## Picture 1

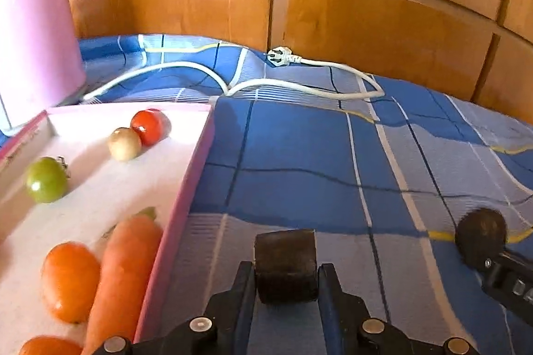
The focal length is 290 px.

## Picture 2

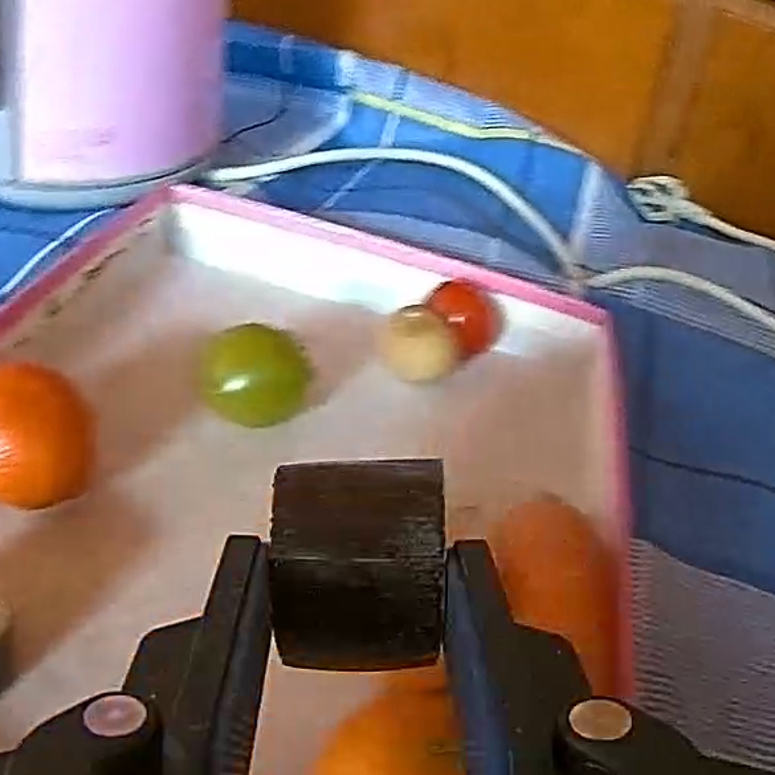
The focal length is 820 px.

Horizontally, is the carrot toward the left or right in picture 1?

Left

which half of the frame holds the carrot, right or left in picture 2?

Right

